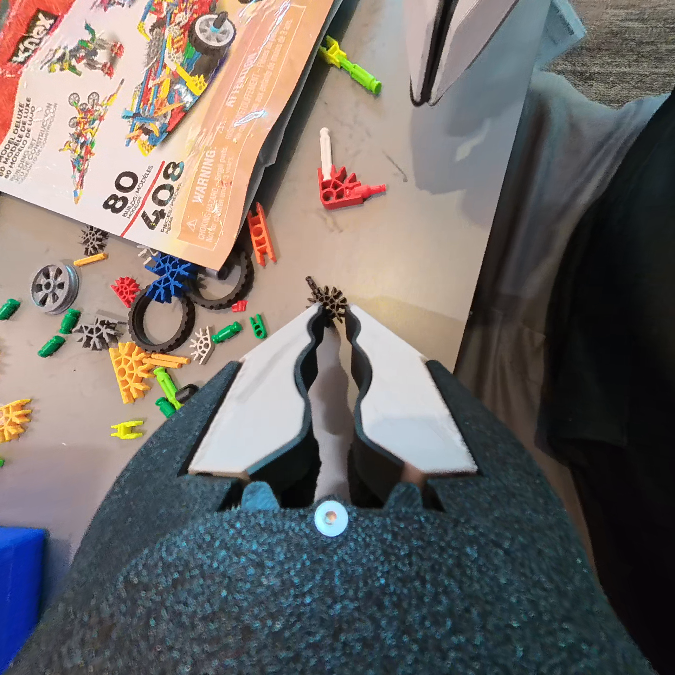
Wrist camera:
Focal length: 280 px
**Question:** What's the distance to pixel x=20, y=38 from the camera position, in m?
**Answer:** approx. 0.235 m

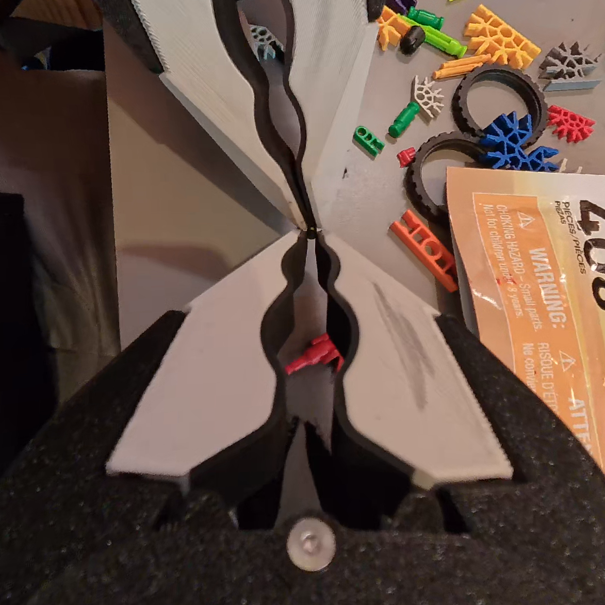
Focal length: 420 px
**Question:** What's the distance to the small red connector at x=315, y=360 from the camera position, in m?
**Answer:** approx. 0.156 m

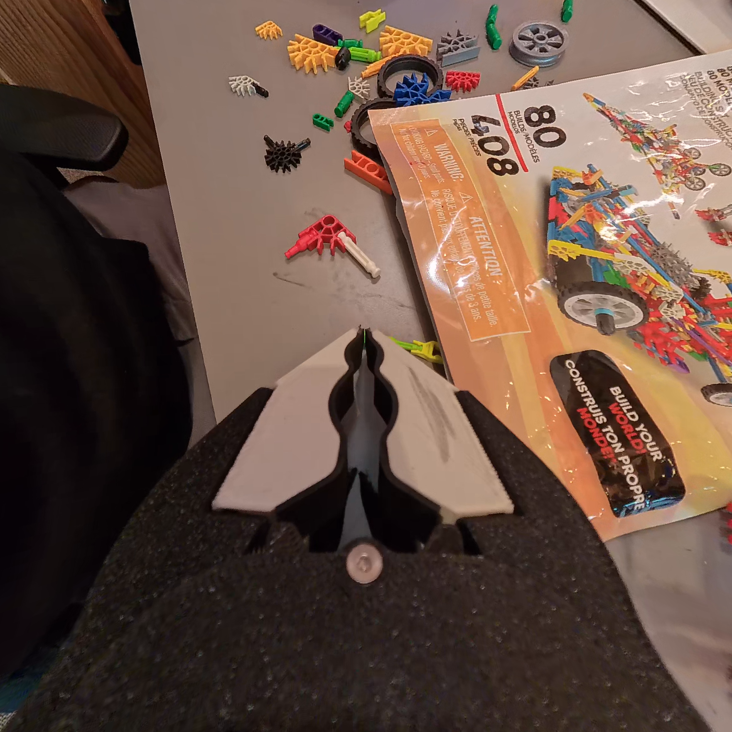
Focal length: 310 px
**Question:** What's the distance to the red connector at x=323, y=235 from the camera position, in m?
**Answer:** approx. 0.177 m

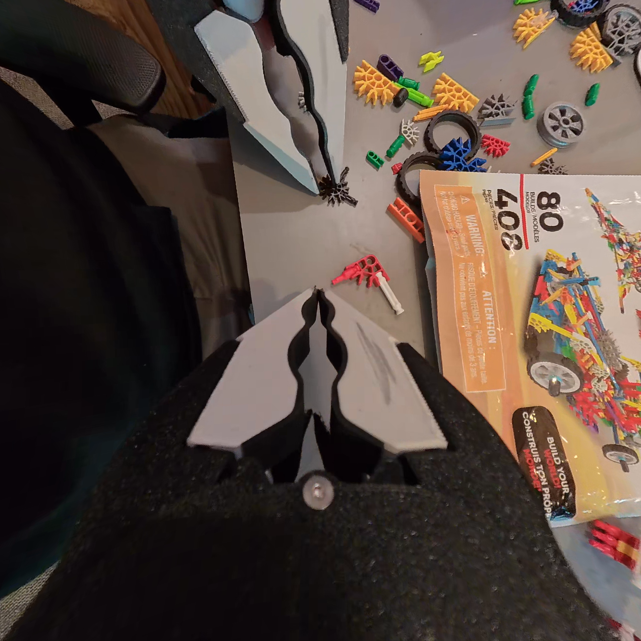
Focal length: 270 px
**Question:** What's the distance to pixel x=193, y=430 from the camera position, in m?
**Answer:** approx. 0.066 m

